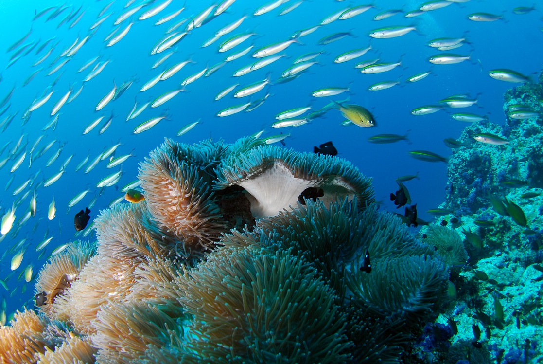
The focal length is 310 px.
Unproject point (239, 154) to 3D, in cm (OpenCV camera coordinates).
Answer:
(-28, -23, 268)

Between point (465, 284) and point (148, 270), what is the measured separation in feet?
21.2

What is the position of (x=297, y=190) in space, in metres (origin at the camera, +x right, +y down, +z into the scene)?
(0.23, 0.08, 2.77)

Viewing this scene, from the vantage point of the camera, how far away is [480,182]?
12.9 metres

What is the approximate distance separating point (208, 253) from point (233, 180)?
0.67m

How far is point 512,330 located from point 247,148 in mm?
6421

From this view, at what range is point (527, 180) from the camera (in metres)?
11.6

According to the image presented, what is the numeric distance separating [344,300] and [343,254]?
38 centimetres

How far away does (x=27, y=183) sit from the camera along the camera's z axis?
393 inches

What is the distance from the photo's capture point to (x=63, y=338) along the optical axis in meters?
2.73

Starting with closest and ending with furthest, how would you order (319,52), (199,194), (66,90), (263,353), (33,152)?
(263,353), (199,194), (319,52), (33,152), (66,90)

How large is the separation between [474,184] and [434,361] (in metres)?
12.6

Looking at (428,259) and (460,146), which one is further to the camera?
(460,146)

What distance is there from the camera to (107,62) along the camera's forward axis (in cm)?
967

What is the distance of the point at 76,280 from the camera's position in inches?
141

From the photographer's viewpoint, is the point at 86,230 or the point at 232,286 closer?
the point at 232,286

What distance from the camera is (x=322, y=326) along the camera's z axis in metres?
1.68

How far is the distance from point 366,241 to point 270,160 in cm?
100

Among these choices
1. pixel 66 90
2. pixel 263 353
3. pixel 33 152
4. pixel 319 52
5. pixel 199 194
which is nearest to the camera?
pixel 263 353

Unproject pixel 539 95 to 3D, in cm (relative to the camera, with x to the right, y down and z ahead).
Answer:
(1070, -345, 1274)

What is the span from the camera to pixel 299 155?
2578 millimetres

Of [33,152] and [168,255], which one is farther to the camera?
[33,152]

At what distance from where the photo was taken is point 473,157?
44.4 feet
